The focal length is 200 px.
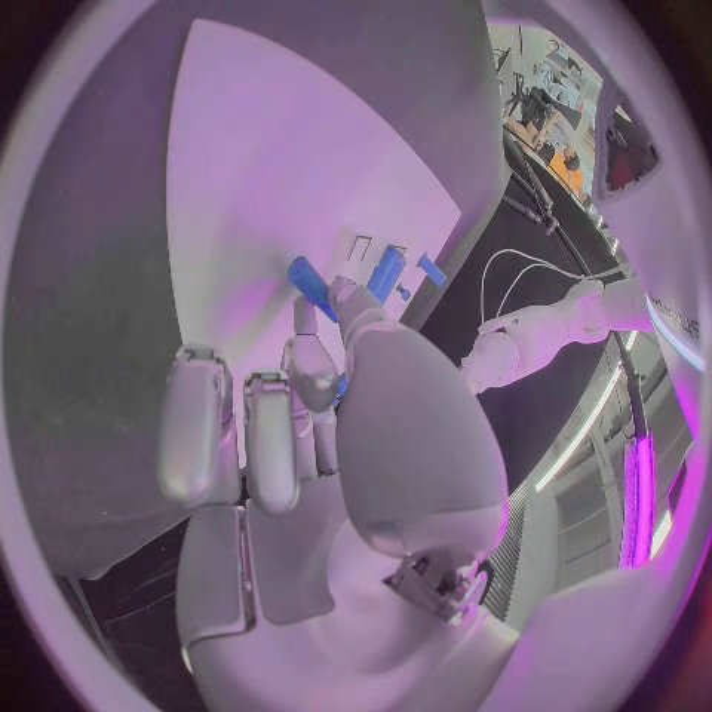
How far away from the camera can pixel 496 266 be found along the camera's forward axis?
1.880 ft

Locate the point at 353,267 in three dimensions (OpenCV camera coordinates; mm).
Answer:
(4, -56, 153)

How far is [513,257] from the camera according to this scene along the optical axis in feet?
1.723

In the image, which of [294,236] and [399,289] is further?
[399,289]

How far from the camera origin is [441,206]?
0.214 m

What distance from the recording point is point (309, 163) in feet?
0.278

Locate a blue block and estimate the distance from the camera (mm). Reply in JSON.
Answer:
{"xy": [386, 270], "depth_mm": 168}

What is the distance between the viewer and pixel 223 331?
11.4cm

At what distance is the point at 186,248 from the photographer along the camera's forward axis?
68 mm

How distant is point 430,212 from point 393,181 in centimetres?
10.0

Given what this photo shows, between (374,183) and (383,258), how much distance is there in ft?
0.177

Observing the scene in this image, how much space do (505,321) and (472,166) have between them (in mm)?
246

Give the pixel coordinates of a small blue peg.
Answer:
(309,281)

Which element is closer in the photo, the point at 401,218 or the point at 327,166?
the point at 327,166

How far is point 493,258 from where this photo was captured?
0.579m

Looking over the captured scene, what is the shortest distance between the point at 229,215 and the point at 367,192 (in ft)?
0.310

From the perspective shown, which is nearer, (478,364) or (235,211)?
(235,211)

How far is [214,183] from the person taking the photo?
6.1 centimetres

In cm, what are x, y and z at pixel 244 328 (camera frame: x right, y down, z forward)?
(-7.2, -1.5, 12.6)
